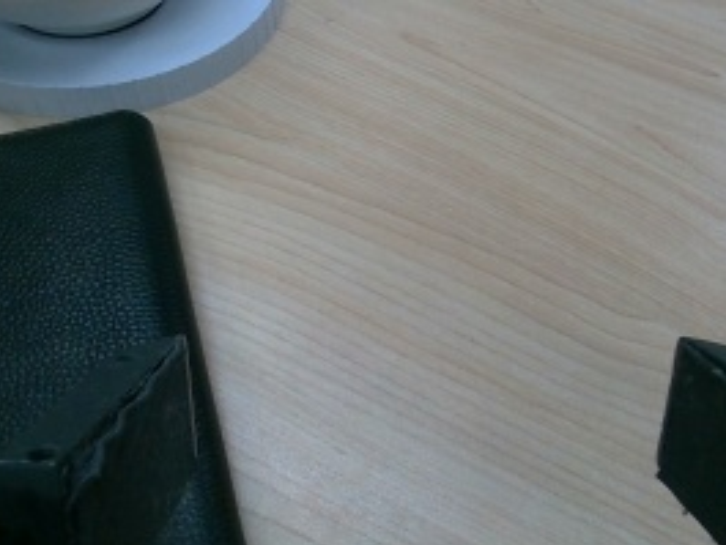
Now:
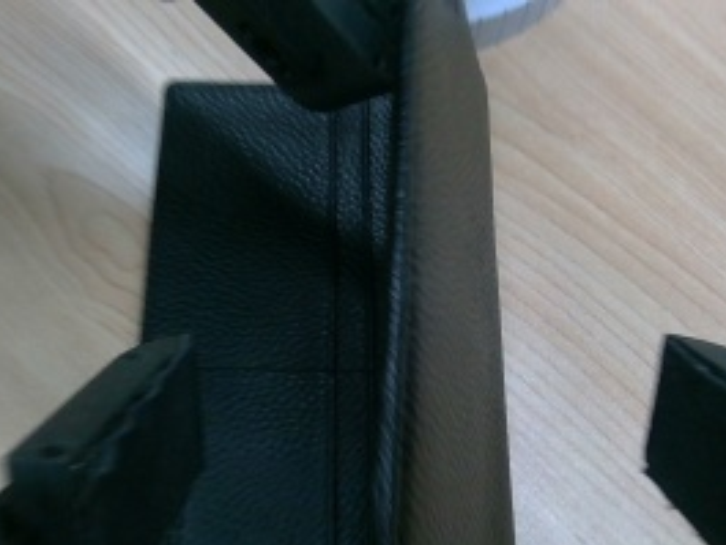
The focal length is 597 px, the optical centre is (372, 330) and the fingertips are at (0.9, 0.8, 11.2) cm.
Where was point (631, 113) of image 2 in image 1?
[333, 113]
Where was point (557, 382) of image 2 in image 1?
[321, 337]
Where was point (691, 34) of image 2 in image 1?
[373, 50]
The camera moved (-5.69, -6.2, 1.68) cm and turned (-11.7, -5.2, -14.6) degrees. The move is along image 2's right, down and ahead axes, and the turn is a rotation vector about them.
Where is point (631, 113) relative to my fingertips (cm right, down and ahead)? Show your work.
In image 1: (333, 113)
Lens distortion: small
With the camera's turn undone = (333, 113) rotated by (11.7, 5.2, 14.6) degrees = (464, -34)
Disparity in x = 464 - 631 = -167 px
Pixels from centre = 464 - 372 = 92 px
Depth = (focal length · move right - pixels from centre · move ahead) / disparity = (597 · (-5.69) - 92 · 1.68) / (-167) = (-3396.93 - 154.56) / (-167) = -3551.49 / (-167) = 21.3 cm
Right of the camera = (x - centre x) · depth / focal length = (631 - 372) · 21.3 / 597 = 9.2 cm
Down from the camera = (y - centre y) · depth / focal length = (113 - 330) · 21.3 / 597 = -7.7 cm
Offset = (right, down, depth) - fingertips = (9.2, -7.7, 21.3) - (0.9, 0.8, 11.2) = (8.3, -8.5, 10.1) cm
Between the fingers? no
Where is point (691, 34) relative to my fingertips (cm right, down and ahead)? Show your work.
In image 1: (373, 50)
Lens distortion: small
With the camera's turn undone = (373, 50) rotated by (11.7, 5.2, 14.6) degrees = (528, -101)
Disparity in x = 528 - 691 = -163 px
Pixels from centre = 528 - 372 = 156 px
Depth = (focal length · move right - pixels from centre · move ahead) / disparity = (597 · (-5.69) - 156 · 1.68) / (-163) = (-3396.93 - 262.08) / (-163) = -3659.01 / (-163) = 22.4 cm
Right of the camera ≈ 12.1 cm
Down from the camera ≈ -11.2 cm
Offset = (right, down, depth) - fingertips = (12.1, -11.2, 22.4) - (0.9, 0.8, 11.2) = (11.2, -12.0, 11.2) cm
Between the fingers? no
